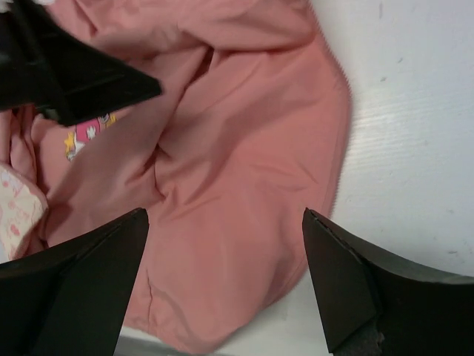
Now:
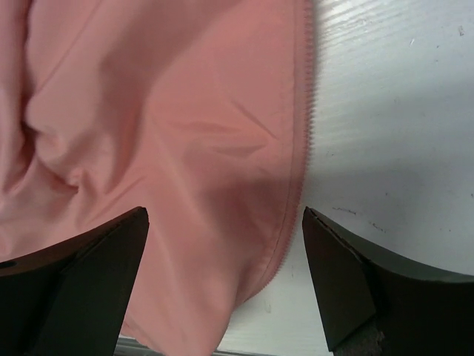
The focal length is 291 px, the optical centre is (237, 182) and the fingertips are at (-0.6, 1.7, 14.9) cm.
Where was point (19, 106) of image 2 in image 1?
[160, 135]
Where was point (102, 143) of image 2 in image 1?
[200, 168]
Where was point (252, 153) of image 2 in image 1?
[299, 191]
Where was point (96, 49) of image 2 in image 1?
[225, 112]
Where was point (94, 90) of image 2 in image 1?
[214, 134]
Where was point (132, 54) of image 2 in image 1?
[242, 119]
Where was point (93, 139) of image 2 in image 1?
[197, 164]
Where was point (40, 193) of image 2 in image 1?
[143, 193]
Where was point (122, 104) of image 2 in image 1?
[224, 146]
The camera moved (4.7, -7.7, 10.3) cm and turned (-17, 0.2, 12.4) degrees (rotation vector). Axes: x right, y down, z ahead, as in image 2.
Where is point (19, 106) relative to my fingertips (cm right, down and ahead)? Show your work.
Match in image 1: (160, 135)
Lens distortion: small
Corrected for the turn = (160, 135) rotated by (17, -0.2, -12.4) degrees = (133, 60)
Disparity in x = 133 - 19 = 114 px
Pixels from centre = 133 - 237 = -104 px
Depth = (focal length * move right - pixels from centre * move ahead) / disparity = (291 * 4.7 - (-104) * 10.3) / 114 = (1367.7 - (-1071.2)) / 114 = 2438.9 / 114 = 21.4 cm
Right of the camera ≈ -16.3 cm
Down from the camera ≈ -5.7 cm
From the fingertips = (right, down, depth) - fingertips = (-16.3, -5.7, 21.4) - (-0.6, 1.7, 14.9) = (-15.7, -7.4, 6.5) cm
Between the fingers? no
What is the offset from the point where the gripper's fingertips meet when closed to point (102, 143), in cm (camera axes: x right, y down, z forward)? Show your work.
Match in image 1: (200, 168)
Lens distortion: small
Corrected for the turn = (200, 168) rotated by (17, -0.2, -12.4) degrees = (185, 87)
Disparity in x = 185 - 102 = 83 px
Pixels from centre = 185 - 237 = -52 px
Depth = (focal length * move right - pixels from centre * move ahead) / disparity = (291 * 4.7 - (-52) * 10.3) / 83 = (1367.7 - (-535.6)) / 83 = 1903.3 / 83 = 22.9 cm
Right of the camera = (x - centre x) * depth / focal length = (102 - 237) * 22.9 / 291 = -10.6 cm
Down from the camera = (y - centre y) * depth / focal length = (143 - 182) * 22.9 / 291 = -3.1 cm
From the fingertips = (right, down, depth) - fingertips = (-10.6, -3.1, 22.9) - (-0.6, 1.7, 14.9) = (-10.0, -4.8, 8.0) cm
Between the fingers? no
